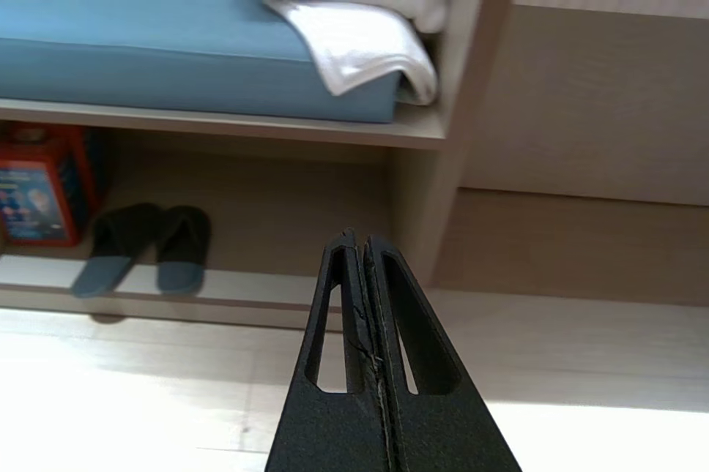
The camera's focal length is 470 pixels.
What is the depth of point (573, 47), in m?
1.020
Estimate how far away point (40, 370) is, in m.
0.824
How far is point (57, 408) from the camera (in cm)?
77.5
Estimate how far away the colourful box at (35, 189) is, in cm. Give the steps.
Physical size ~ 20.5 cm
Edge pixels: (15, 141), (59, 245)
Size in the image = sqrt((59 - 15)**2 + (245 - 141)**2) = 113 px
Distance from the camera = focal length * physical size / size in the image = 470 * 20.5 / 113 = 85.3 cm
